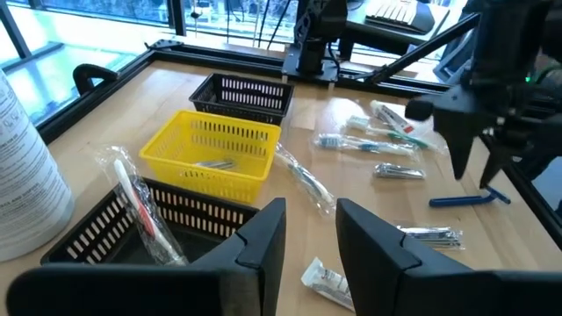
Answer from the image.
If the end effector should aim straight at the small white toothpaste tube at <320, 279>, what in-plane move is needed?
Right 2.6 cm and down 14.7 cm

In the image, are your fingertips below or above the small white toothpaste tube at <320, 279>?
Above

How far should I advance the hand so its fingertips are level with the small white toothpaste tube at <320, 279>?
12.3 cm

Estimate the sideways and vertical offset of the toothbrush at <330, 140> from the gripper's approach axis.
Right 6.7 cm and down 7.6 cm

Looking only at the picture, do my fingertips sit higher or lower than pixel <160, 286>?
Higher

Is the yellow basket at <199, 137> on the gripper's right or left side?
Left

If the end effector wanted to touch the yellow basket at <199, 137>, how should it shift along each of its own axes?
Left 13.6 cm, down 5.6 cm and forward 31.3 cm

